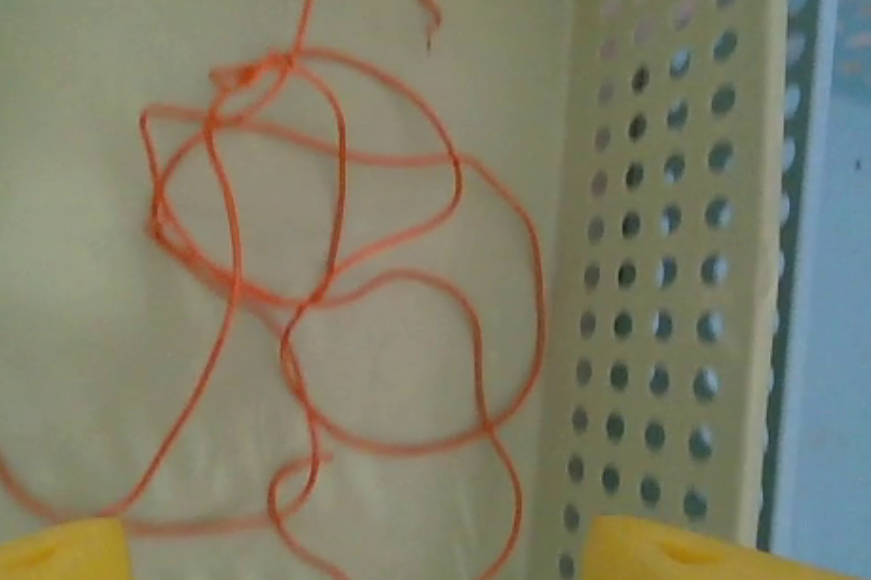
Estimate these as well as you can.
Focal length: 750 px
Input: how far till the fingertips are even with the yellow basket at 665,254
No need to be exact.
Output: ~118 millimeters.
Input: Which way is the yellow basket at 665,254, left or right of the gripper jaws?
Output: Right.
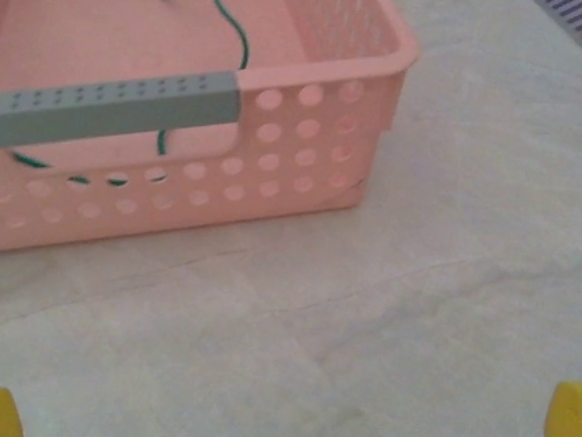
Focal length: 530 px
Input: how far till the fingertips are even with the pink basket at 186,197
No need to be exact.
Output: ~126 millimeters.
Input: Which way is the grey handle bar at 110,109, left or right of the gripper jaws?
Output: Left.
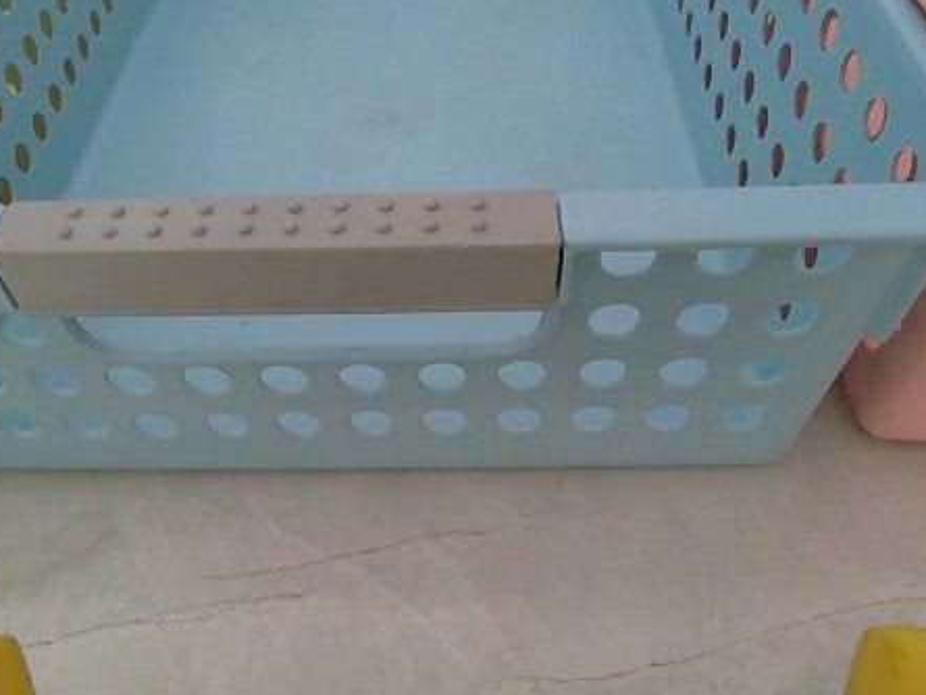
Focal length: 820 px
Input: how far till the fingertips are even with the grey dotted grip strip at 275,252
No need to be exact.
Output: ~37 millimeters.
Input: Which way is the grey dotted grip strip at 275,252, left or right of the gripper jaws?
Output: Left.
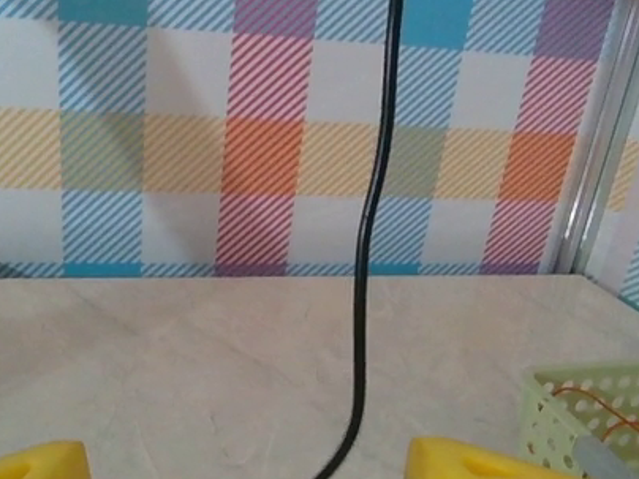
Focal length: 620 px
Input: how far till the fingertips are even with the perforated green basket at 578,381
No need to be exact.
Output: ~251 millimeters.
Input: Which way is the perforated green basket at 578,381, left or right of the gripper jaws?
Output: Right.
